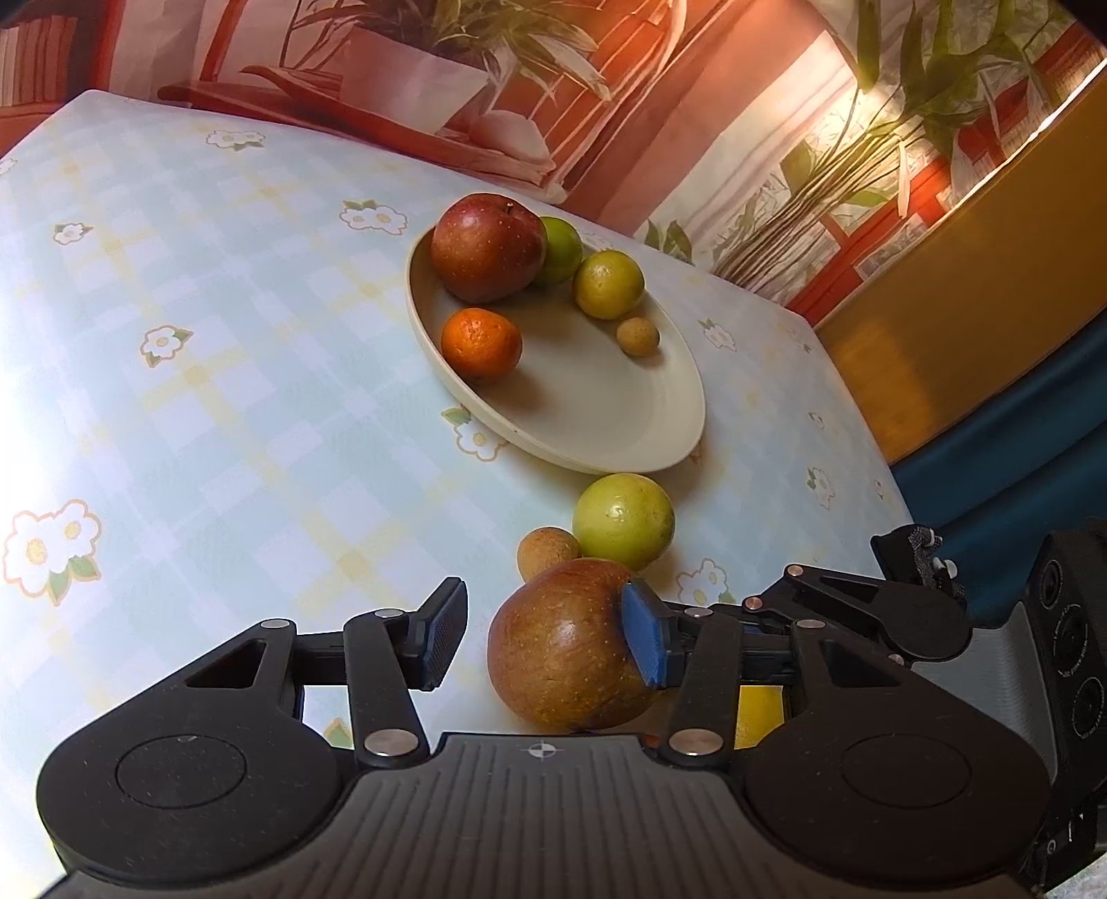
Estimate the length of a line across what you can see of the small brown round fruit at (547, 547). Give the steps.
Physical span ≈ 2.4 cm
Opposite edges: (517, 562), (572, 536)
Span in pixels = sqrt((572 - 517)^2 + (562 - 536)^2) = 61 px
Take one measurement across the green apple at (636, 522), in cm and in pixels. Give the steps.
Physical span ≈ 4.2 cm
Opposite edges: (575, 505), (673, 533)
Span in pixels = sqrt((673 - 575)^2 + (533 - 505)^2) = 102 px
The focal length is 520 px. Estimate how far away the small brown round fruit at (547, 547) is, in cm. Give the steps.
Depth = focal length * physical span / span in pixels = 520 * 2.4 / 61 = 20.5 cm
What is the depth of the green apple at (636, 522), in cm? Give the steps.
Depth = focal length * physical span / span in pixels = 520 * 4.2 / 102 = 21.4 cm
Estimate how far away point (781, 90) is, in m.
0.380
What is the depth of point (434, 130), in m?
0.391
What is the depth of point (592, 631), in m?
0.132
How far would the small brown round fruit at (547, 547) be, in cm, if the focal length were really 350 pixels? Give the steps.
Depth = focal length * physical span / span in pixels = 350 * 2.4 / 61 = 13.8 cm
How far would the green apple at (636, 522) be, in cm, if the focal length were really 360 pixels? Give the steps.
Depth = focal length * physical span / span in pixels = 360 * 4.2 / 102 = 14.8 cm
